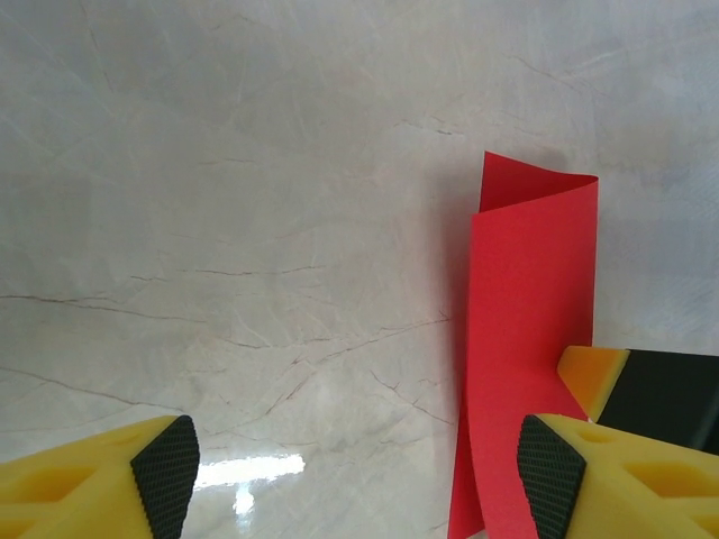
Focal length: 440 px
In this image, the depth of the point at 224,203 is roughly 5.2 inches.
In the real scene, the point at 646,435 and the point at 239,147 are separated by 7.3 inches, point to point.
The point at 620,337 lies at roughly 12.0 inches from the camera.
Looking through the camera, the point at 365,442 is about 6.9 inches away.
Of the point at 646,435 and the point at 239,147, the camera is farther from the point at 646,435.
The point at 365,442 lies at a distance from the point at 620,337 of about 8.9 inches.
